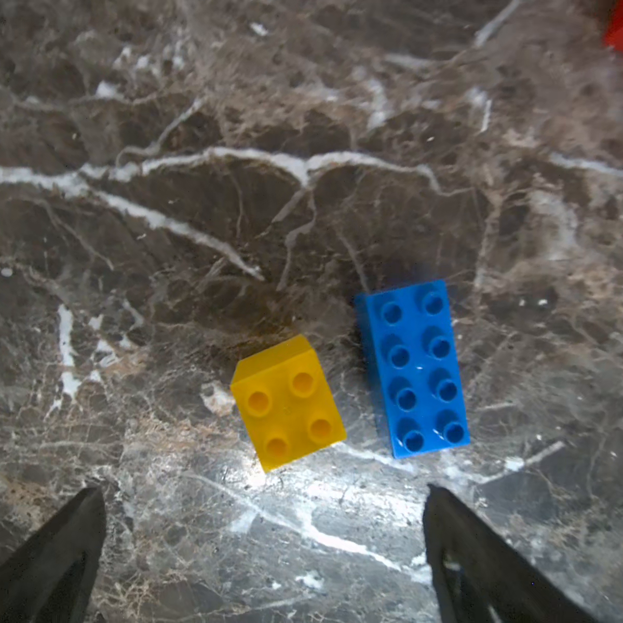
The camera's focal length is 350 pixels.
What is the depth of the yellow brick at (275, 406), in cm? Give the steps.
Real span ≈ 3.2 cm
Edges: (243, 420), (328, 385)
Span in pixels = √((328 - 243)² + (420 - 385)²) = 92 px
Distance = focal length × real span / span in pixels = 350 × 3.2 / 92 = 12.2 cm
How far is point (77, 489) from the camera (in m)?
0.16
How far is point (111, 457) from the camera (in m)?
0.16
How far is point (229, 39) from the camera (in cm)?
14.8
